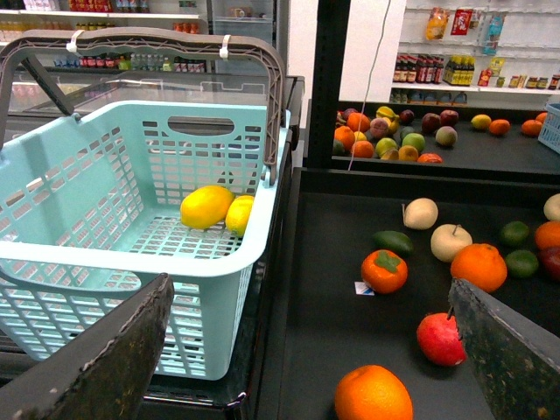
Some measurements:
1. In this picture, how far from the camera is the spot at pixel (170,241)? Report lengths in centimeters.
Roughly 54.3 cm.
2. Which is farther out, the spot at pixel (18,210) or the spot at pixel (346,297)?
I'd go with the spot at pixel (346,297).
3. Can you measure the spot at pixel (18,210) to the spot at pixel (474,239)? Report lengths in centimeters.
approx 89.5 cm
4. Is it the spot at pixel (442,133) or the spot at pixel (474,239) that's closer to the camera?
The spot at pixel (474,239).
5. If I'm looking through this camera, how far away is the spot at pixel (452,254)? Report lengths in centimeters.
Its depth is about 74.2 cm.
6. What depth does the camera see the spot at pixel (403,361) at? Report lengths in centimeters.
Its depth is about 55.2 cm.
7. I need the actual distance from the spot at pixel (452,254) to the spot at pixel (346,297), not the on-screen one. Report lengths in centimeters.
I'd say 26.2 cm.
